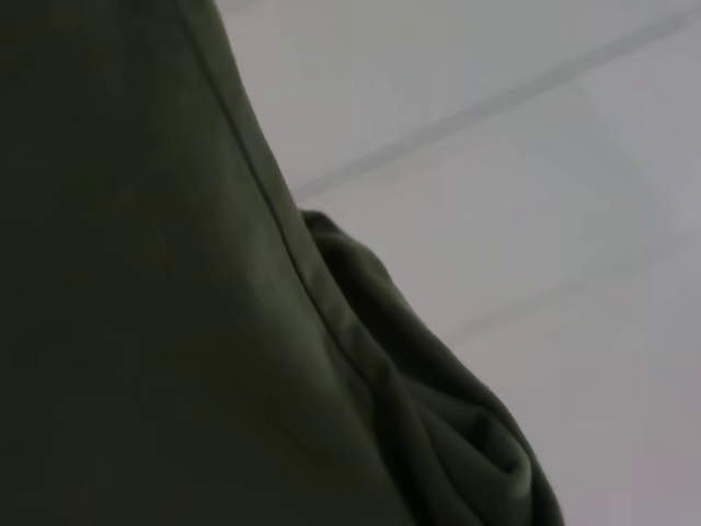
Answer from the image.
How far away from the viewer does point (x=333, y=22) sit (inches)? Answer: 37.7 inches
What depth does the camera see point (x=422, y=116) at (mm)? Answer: 1144 millimeters
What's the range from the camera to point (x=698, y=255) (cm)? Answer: 95.8 centimeters
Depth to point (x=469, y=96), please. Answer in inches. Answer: 44.7 inches
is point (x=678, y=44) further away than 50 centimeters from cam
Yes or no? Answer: yes
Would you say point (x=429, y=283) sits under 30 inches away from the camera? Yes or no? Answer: no
